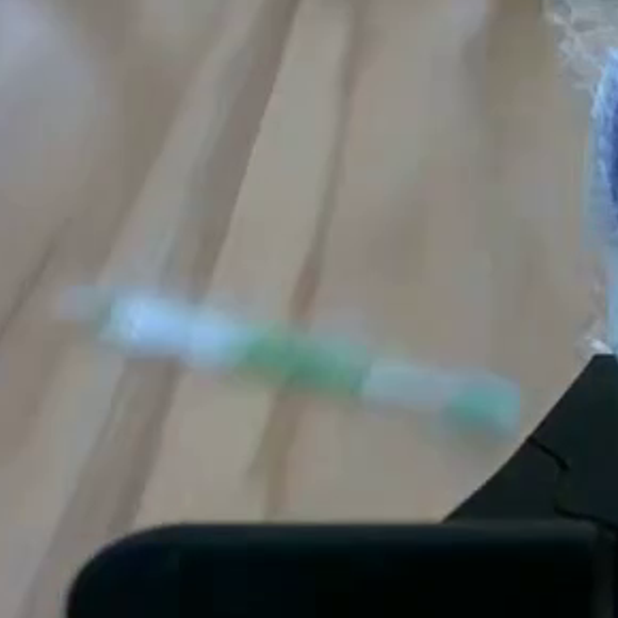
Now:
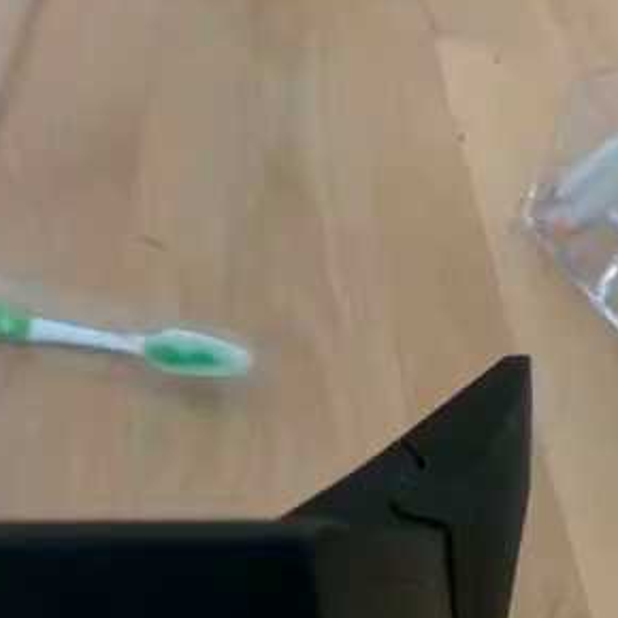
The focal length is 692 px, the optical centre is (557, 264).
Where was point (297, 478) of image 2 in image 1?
hidden
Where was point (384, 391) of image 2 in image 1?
out of view
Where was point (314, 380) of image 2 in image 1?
hidden
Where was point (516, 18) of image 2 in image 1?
out of view
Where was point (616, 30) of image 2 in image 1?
out of view
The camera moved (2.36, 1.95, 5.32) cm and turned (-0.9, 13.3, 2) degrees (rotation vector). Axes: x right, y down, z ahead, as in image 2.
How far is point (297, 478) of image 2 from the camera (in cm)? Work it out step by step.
Match in image 1: hidden, so can't triangulate
Estimated depth ≈ 21.1 cm
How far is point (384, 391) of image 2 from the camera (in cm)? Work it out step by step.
Match in image 1: out of view, so can't triangulate
Estimated depth ≈ 24.2 cm
